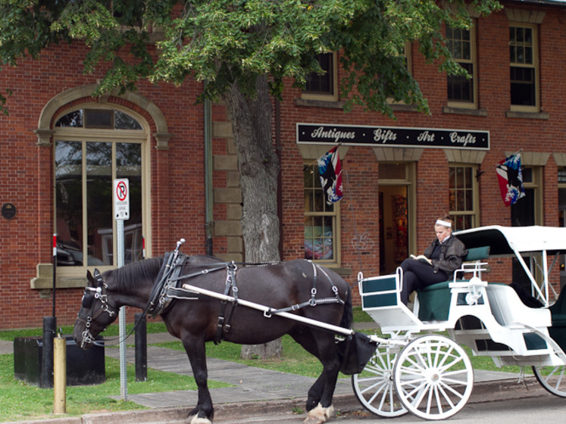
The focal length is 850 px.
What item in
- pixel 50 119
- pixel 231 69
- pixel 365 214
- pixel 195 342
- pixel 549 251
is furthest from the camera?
pixel 365 214

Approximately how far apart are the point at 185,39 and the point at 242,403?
6.48 meters

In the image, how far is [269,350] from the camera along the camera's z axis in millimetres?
12656

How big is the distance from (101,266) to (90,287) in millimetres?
8866

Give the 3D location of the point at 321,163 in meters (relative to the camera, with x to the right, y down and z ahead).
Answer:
(0.81, -1.01, 17.80)

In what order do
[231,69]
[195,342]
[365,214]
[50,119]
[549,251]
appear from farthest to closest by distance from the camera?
[365,214], [50,119], [231,69], [549,251], [195,342]

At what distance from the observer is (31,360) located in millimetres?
10249

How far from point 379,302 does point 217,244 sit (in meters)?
9.04

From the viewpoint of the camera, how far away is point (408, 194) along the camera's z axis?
20.6 meters

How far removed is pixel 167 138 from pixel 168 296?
9399 millimetres

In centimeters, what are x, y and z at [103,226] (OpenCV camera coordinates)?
(-364, 30, 1706)

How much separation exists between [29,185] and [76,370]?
677 centimetres

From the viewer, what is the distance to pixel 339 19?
35.6 ft

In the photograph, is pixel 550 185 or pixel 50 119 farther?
pixel 550 185

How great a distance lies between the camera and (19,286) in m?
16.0

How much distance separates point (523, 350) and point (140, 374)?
470cm

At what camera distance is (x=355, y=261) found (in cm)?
1957

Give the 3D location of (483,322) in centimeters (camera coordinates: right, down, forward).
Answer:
(208, 115, 891)

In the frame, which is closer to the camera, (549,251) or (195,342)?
(195,342)

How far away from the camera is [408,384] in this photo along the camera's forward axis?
8.37m

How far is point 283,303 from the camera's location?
8427 mm

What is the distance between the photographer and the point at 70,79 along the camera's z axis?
16.5 meters
